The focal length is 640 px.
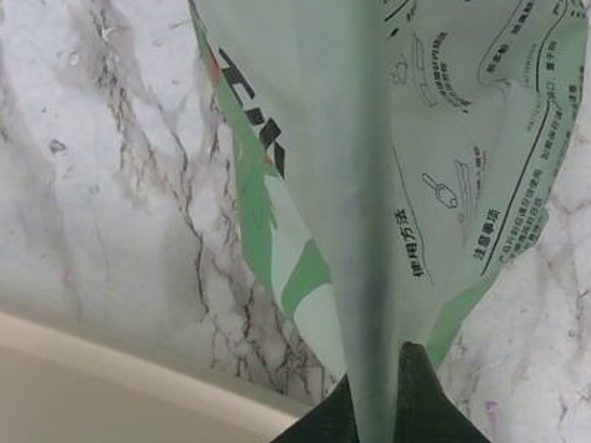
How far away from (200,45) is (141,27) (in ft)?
0.095

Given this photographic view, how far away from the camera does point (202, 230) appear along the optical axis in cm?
32.2

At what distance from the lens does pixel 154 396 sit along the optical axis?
238mm

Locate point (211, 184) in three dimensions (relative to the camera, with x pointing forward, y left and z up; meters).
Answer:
(0.320, 0.038, 0.017)

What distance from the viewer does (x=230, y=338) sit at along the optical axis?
0.323 m

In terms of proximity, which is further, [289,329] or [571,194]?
[289,329]

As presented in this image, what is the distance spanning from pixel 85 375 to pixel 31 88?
15.4 cm

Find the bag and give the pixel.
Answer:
[385, 135]

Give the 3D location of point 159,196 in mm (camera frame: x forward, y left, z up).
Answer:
(324, 62, 11)

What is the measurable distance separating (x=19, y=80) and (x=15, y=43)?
16 mm

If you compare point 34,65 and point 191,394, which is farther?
point 34,65

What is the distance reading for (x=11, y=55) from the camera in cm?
33.2

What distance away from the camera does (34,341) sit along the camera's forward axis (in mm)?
245

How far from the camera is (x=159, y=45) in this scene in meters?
0.319

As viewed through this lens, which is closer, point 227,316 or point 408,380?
point 408,380

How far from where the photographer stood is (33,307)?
0.340 m

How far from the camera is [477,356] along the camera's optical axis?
0.302m

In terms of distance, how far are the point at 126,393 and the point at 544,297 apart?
189 mm
